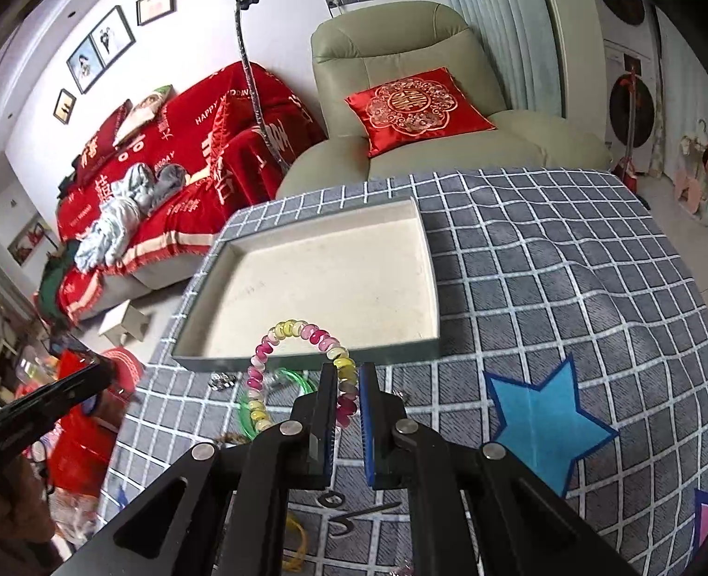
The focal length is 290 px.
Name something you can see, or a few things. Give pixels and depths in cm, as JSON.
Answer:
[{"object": "grey checked cloth", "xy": [562, 281], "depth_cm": 23.7}, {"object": "red embroidered cushion", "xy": [416, 106], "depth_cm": 78.0}]

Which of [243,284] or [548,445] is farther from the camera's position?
[243,284]

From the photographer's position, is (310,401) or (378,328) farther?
(378,328)

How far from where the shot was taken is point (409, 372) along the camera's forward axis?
0.23 m

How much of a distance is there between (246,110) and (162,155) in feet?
2.61

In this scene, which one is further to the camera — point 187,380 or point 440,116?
point 440,116

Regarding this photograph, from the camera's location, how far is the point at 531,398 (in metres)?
0.18

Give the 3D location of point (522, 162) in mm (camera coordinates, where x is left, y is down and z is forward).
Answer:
(-421, -317, 575)

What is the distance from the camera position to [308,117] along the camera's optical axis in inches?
53.13

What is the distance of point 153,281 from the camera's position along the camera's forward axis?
1.25 meters

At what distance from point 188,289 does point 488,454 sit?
47.3 centimetres

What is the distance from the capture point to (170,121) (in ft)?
3.98

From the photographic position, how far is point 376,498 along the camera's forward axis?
168mm

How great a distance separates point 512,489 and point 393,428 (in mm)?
38

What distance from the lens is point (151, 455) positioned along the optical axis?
23.2 centimetres

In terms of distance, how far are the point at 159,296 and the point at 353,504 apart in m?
1.84

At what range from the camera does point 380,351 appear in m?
0.22

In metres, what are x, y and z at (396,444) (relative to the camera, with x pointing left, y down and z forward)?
(-0.012, 0.042, 0.069)
